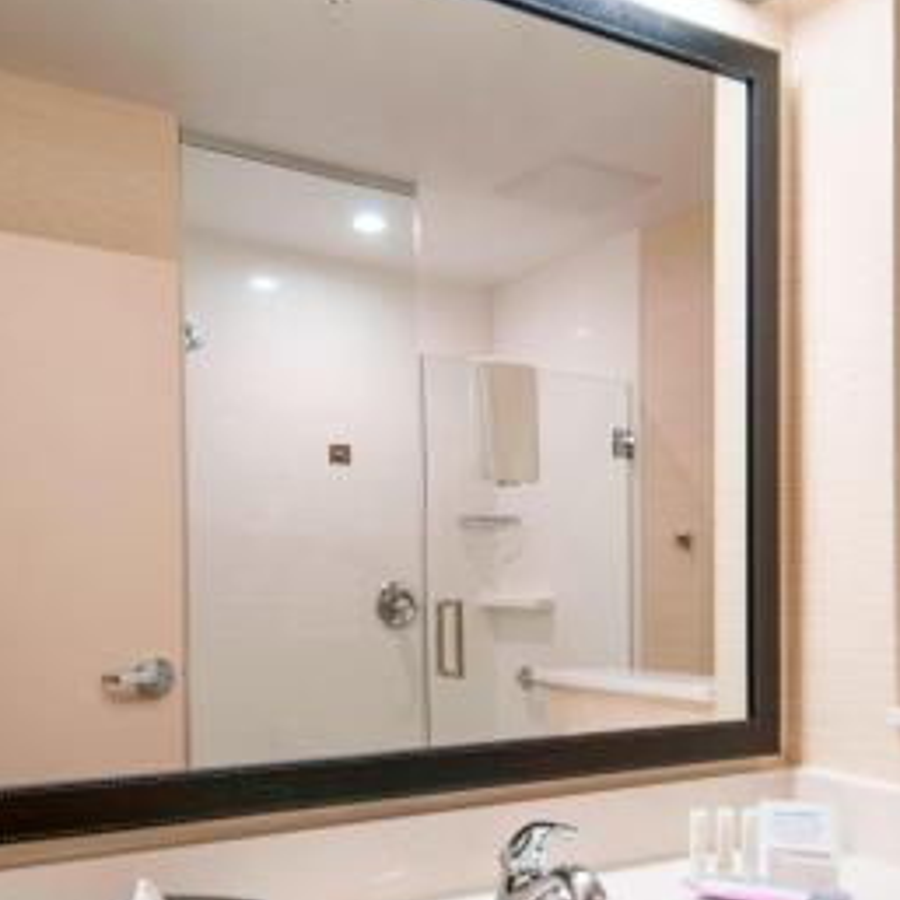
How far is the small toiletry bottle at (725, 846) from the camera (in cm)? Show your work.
Endpoints: (727, 805), (727, 878)
Physical size: about 9.2 cm
Size in the image = 878 - 805 = 73 px
Focal length: about 1010 px
Depth = focal length * physical size / size in the image = 1010 * 9.2 / 73 = 127.3 cm
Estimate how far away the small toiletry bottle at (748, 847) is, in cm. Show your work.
Endpoints: (749, 806), (749, 880)
Physical size: about 9.3 cm
Size in the image = 880 - 806 = 74 px
Depth = focal length * physical size / size in the image = 1010 * 9.3 / 74 = 126.9 cm
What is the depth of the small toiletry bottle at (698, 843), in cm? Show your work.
Endpoints: (699, 806), (701, 880)
Physical size: about 9.3 cm
Size in the image = sqrt((701 - 699)^2 + (880 - 806)^2) = 74 px
Depth = focal length * physical size / size in the image = 1010 * 9.3 / 74 = 126.9 cm
